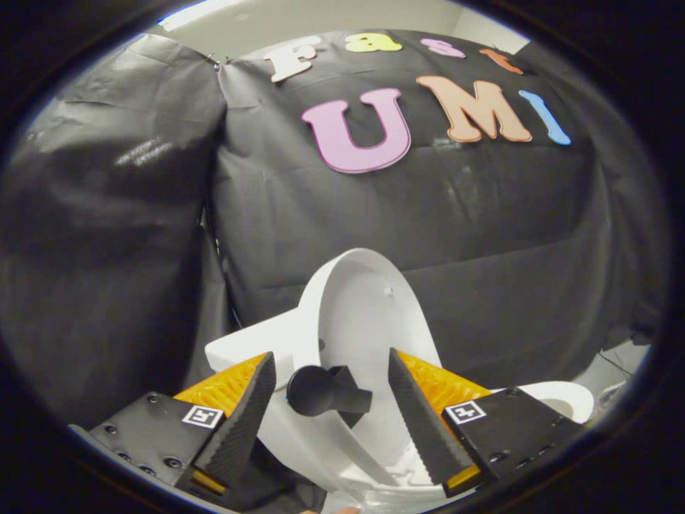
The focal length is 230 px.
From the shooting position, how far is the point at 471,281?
577mm

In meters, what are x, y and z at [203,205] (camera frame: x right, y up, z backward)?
(-0.401, 0.175, -0.577)

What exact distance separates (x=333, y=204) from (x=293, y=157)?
0.207m

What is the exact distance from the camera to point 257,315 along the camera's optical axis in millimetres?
652

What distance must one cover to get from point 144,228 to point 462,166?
81.2 cm

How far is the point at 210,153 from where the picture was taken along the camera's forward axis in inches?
22.61

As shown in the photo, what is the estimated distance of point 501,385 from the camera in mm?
553

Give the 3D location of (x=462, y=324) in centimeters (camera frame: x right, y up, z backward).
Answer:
(34.9, -21.8, -58.5)

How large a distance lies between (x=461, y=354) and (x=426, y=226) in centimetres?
45.0

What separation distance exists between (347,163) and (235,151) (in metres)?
0.362

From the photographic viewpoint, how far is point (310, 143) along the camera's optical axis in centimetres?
60.2

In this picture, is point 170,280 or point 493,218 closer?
point 170,280

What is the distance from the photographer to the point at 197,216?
0.546 meters

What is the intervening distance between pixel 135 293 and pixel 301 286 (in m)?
0.432

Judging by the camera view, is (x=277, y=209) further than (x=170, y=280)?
Yes

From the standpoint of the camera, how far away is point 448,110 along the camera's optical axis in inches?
19.66

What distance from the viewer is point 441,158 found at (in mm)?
546

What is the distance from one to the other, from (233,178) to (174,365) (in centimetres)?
60.2

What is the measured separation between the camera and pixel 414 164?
56.3cm

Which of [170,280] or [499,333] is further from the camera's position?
[499,333]

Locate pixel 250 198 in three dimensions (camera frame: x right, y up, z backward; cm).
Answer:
(-26.3, 19.8, -62.1)
